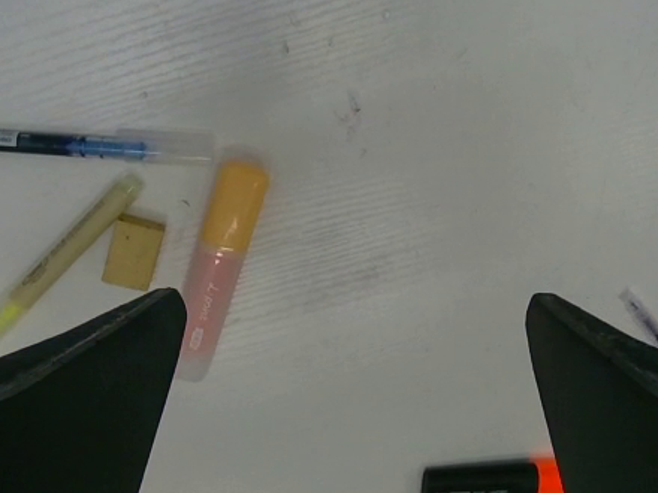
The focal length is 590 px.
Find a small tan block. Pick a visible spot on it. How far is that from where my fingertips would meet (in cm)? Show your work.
Where the fingertips would meet: at (355, 302), depth ≈ 14.9 cm
Small tan block: at (133, 250), depth ≈ 27.7 cm
Forward = object depth - fingertip depth = 27.7 - 14.9 = 12.8 cm
Right of the fingertips ≈ -11.0 cm
Down from the fingertips ≈ -1.0 cm
Straight-line distance = √(forward² + right² + down²) = √(12.8² + (-11.0)² + (-1.0)²) = 16.9 cm
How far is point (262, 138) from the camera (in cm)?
28.5
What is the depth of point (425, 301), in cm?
33.0
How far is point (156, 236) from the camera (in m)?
0.278
